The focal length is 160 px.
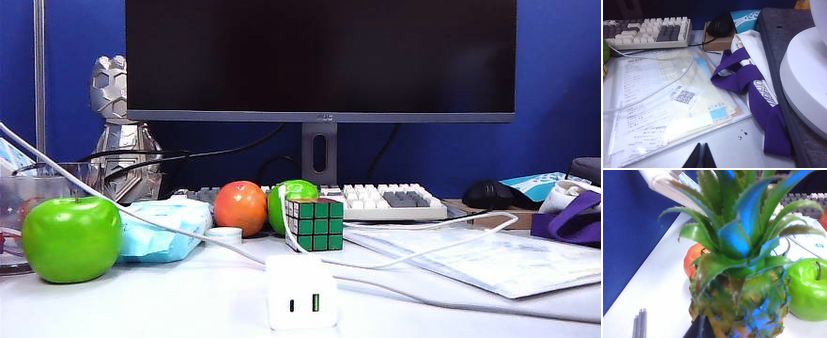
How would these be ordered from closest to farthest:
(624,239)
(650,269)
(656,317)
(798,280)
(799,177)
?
(799,177) → (798,280) → (656,317) → (624,239) → (650,269)

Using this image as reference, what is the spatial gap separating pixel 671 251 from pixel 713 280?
0.254 metres

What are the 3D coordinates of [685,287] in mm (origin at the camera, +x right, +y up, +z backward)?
(-56, -57, -275)

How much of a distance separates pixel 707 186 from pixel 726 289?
2.99 inches

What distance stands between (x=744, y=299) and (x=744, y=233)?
0.162ft

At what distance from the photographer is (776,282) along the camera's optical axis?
125 mm

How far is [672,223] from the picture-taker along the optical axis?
0.462 meters

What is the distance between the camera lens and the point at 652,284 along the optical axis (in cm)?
28.3

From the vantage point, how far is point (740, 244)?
0.102 meters

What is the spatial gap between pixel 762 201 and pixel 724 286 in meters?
0.067

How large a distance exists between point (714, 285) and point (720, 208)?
0.193ft

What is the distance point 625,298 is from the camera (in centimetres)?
26.0

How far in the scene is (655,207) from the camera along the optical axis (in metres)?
0.366

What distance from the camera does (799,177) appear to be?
8.6cm

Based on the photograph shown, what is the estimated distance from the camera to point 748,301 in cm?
11.6

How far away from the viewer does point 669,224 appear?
0.448 meters

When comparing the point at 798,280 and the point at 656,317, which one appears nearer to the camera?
the point at 798,280

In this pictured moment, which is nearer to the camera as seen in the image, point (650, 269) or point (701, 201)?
point (701, 201)

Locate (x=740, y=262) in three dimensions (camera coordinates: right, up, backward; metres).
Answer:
(0.016, -0.006, -0.111)

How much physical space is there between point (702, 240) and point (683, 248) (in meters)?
0.249

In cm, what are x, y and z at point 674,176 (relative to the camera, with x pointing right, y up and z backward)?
(-6.9, 12.4, -25.4)

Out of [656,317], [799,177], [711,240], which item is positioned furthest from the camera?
[656,317]

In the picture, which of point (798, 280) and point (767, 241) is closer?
point (767, 241)
